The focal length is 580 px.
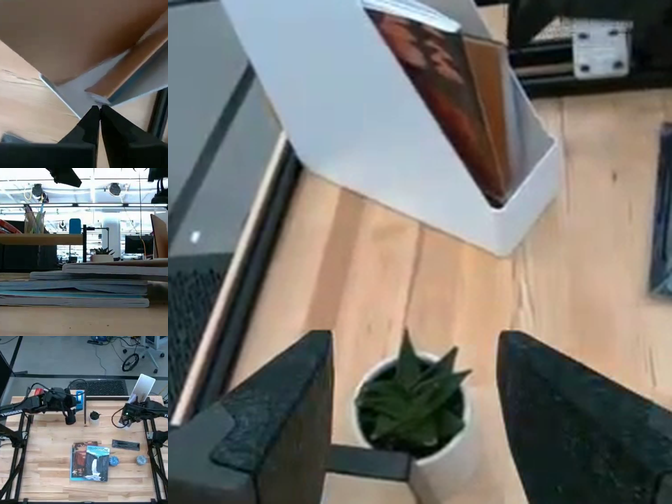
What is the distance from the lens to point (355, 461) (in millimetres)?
230

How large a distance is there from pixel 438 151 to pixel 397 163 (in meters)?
0.060

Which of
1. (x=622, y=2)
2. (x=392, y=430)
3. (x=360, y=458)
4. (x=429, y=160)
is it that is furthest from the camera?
(x=429, y=160)

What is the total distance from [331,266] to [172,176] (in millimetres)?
1728

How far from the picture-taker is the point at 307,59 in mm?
443

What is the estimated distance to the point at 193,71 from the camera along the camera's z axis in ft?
7.983

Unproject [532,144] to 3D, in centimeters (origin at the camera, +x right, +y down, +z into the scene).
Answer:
(9.0, -8.7, 47.7)

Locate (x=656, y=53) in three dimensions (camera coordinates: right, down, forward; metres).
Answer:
(0.222, -0.187, 0.564)

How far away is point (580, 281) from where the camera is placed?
470mm

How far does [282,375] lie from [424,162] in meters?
0.385

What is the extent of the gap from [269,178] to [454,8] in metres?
0.269

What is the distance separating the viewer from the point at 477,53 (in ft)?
1.251

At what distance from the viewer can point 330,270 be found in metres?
0.523

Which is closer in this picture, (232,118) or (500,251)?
(500,251)

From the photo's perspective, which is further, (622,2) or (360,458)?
(622,2)

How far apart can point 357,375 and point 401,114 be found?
0.205m

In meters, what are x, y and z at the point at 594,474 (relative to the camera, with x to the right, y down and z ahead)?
(0.021, 0.028, 0.073)

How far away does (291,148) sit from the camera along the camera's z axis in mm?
619

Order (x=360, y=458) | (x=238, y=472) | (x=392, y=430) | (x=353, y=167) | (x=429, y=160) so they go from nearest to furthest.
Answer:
1. (x=238, y=472)
2. (x=360, y=458)
3. (x=392, y=430)
4. (x=429, y=160)
5. (x=353, y=167)

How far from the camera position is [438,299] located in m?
0.484

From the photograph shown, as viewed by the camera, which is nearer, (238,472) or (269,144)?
(238,472)

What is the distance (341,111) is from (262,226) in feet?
0.512

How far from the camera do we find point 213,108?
223.2 centimetres
